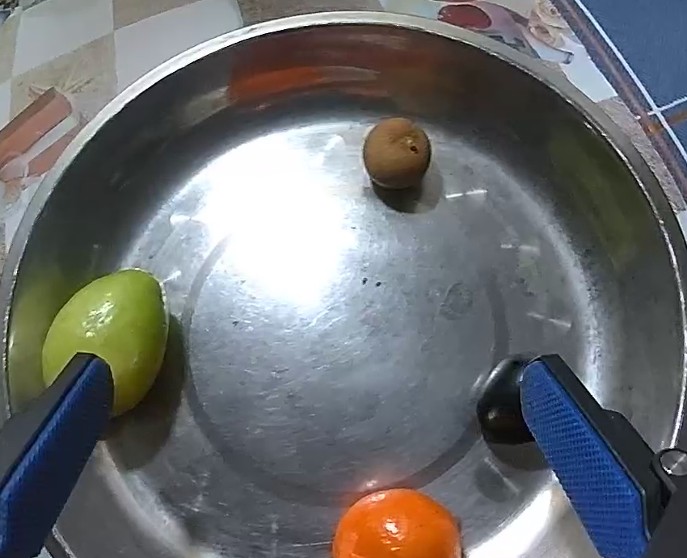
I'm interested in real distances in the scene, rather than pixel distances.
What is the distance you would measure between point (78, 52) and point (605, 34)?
27.2 cm

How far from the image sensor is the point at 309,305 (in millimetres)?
171

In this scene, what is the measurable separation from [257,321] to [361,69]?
10.2 centimetres

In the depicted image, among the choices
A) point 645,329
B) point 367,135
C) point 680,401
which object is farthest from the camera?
point 367,135

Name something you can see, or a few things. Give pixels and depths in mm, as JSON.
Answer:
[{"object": "steel bowl", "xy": [624, 164], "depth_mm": 146}, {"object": "green fruit", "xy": [111, 333], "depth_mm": 138}, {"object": "dark cherry", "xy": [503, 402], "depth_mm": 141}, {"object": "longan", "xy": [398, 153], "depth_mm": 162}]

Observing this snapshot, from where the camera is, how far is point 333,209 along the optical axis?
0.592ft

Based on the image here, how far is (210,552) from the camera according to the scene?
145mm

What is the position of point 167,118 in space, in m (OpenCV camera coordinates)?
(-0.066, -0.060, 0.172)

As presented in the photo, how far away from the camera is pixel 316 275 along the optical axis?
17.3 centimetres

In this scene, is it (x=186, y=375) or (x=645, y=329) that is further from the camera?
(x=186, y=375)

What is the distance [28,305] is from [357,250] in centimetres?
11.8

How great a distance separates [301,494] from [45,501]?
9.5 cm

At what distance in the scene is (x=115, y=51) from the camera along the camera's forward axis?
8.19 inches

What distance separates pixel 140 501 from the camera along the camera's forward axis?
148mm

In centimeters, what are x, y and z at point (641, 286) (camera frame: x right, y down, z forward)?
(10.1, 0.5, 14.6)

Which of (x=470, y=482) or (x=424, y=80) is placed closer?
(x=470, y=482)

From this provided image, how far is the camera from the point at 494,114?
172mm

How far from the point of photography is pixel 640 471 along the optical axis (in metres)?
0.069
